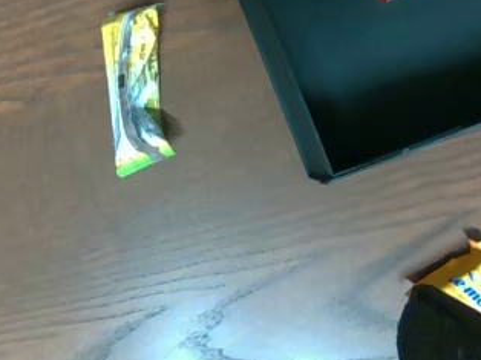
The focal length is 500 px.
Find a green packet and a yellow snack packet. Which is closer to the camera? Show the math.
Green packet: at (130, 26), depth ≈ 35.4 cm
Yellow snack packet: at (472, 278), depth ≈ 31.5 cm
Compare the depths: 31.5 < 35.4
Answer: yellow snack packet
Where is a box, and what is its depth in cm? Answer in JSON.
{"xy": [397, 71], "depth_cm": 35.0}
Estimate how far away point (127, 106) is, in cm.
35.0
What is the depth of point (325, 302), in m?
0.351
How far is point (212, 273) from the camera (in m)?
0.366
